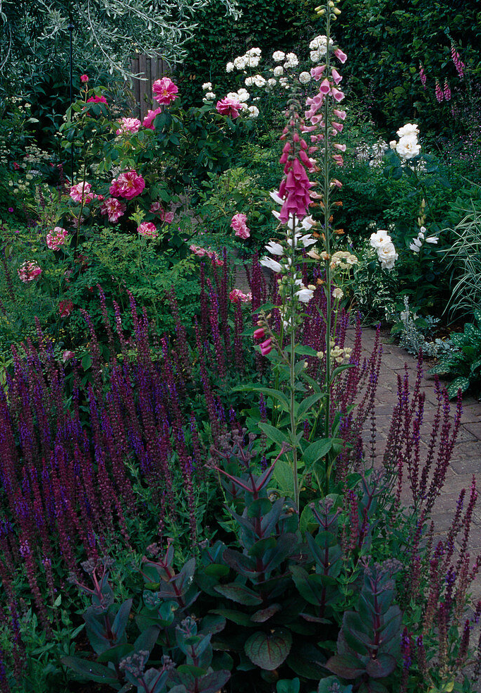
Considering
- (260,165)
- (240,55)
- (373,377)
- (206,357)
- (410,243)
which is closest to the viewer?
(373,377)

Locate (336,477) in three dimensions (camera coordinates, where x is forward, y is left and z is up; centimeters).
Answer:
(218, -33, -46)

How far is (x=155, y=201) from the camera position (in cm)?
372

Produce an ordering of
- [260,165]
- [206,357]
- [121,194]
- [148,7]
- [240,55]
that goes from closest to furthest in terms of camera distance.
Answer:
[206,357] → [121,194] → [148,7] → [260,165] → [240,55]

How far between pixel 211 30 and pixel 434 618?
11.4m

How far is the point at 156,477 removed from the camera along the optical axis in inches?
87.7

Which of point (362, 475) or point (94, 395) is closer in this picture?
point (362, 475)

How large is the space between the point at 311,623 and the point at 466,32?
23.8 feet

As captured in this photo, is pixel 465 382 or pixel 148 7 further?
pixel 148 7

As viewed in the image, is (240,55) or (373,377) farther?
(240,55)

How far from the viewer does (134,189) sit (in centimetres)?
360

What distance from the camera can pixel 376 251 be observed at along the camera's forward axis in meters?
4.78

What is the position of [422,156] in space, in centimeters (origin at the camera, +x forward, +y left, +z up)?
(504, -148, 156)

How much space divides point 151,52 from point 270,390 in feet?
17.5

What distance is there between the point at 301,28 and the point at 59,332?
386 inches

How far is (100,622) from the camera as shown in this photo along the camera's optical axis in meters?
1.64

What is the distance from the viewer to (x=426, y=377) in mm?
4169

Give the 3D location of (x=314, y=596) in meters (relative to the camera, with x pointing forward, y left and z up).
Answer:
(1.73, -0.21, -0.69)

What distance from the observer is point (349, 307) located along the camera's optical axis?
5265 mm

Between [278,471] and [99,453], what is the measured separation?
0.63 m

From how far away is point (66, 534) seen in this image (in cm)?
196

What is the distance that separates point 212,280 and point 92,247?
29.5 inches

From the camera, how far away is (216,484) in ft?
7.78
